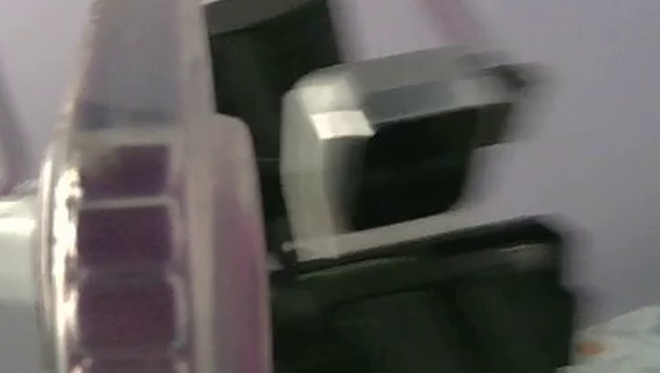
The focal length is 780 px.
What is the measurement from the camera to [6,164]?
727mm

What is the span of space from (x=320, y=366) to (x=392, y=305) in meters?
0.028

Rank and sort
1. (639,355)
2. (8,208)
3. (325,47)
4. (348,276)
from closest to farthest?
(348,276) < (325,47) < (8,208) < (639,355)

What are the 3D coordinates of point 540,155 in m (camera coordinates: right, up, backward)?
(0.189, 0.029, -0.773)

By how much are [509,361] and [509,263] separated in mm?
37

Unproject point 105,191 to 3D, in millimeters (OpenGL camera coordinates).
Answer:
(-16, 0, -54)

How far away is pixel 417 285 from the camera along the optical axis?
0.725 ft

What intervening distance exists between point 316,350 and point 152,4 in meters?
0.155

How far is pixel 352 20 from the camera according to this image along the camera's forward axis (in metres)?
0.708

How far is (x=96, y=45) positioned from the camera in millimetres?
73

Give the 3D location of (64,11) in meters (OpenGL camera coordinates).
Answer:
(-0.242, 0.161, -0.675)

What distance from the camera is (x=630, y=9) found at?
2.391ft

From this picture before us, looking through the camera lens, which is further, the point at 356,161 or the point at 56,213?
the point at 356,161

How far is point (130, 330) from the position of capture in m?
0.052

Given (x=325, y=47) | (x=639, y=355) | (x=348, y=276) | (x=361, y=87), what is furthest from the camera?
(x=639, y=355)

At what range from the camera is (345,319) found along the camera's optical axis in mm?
210

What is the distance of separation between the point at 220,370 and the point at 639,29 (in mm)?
747

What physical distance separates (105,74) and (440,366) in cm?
15.3

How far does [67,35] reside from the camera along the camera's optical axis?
2.244 ft

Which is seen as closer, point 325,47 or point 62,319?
point 62,319

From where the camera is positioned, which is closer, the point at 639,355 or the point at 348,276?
the point at 348,276

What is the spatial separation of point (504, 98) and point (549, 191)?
1.999ft

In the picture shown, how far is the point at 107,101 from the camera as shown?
2.46 inches
